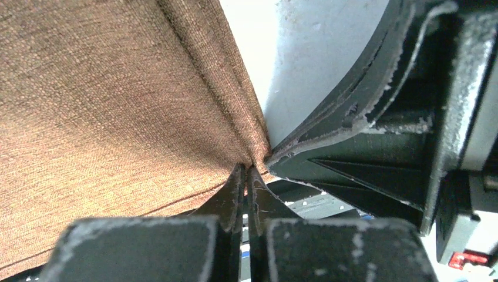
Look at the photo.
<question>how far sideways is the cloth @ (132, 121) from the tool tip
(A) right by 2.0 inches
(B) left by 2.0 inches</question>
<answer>(B)</answer>
